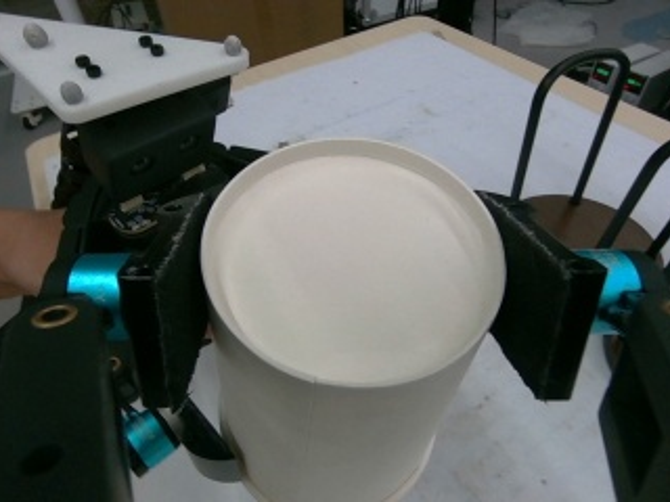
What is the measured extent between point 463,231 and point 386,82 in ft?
1.571

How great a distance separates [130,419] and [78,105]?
0.090 m

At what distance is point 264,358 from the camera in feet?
0.241

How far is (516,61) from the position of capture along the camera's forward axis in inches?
23.07

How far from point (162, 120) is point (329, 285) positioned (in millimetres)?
99

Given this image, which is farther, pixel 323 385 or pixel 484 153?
pixel 484 153

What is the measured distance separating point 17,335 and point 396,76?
1.768ft

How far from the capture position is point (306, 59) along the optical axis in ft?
2.018

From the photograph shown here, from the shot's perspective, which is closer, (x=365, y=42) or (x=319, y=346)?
(x=319, y=346)

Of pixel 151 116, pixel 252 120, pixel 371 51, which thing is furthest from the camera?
pixel 371 51

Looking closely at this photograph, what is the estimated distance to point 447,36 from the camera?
2.145ft

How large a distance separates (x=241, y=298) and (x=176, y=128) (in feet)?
0.293

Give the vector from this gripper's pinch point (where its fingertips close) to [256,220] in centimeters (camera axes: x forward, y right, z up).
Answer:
(-2.4, -1.7, 1.2)

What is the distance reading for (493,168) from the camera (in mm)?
412

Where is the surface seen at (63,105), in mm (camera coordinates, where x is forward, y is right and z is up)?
(121, -75, 40)

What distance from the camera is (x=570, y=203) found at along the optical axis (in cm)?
35.8

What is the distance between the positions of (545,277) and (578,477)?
208 mm

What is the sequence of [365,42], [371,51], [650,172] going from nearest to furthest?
[650,172] → [371,51] → [365,42]

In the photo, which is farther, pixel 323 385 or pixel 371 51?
pixel 371 51

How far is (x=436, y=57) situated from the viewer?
0.567 meters

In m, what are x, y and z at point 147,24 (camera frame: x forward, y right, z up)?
(2.023, -0.860, 1.044)

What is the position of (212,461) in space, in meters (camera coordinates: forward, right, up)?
(0.123, -0.034, -0.058)

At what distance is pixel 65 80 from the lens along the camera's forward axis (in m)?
0.126

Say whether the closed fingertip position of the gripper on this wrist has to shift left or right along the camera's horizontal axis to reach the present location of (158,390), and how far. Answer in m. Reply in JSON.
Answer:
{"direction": "left", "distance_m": 0.033}

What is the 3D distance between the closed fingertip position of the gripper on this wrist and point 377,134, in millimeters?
366

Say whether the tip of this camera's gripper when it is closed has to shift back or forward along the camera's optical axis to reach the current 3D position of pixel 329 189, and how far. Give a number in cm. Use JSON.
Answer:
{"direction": "back", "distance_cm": 1.8}

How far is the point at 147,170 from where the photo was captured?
15.3cm
